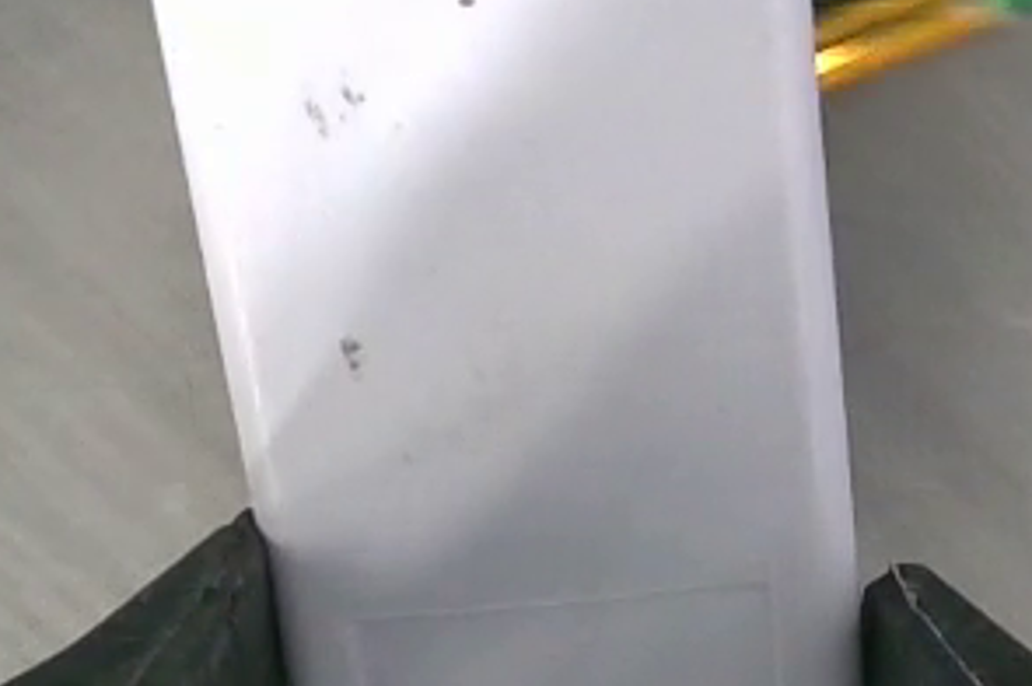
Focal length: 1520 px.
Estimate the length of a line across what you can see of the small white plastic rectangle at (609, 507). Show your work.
Real size ≈ 5.1 cm
Endpoints: (270, 539), (848, 486)
Size in pixels = sqrt((848 - 270)^2 + (539 - 486)^2) = 580 px
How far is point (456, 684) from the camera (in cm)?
13.5
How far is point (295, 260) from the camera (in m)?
0.125
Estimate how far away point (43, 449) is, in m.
0.200
